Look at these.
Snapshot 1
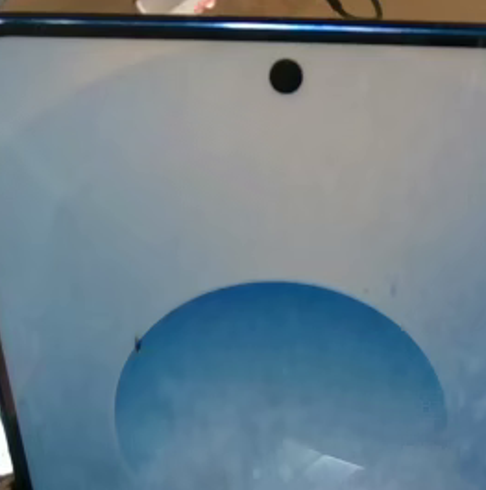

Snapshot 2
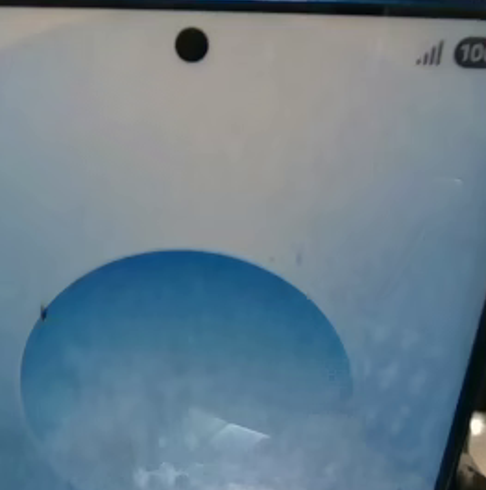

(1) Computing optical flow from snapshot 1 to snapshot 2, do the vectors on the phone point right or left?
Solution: Left.
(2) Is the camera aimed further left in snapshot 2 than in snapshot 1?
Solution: No.
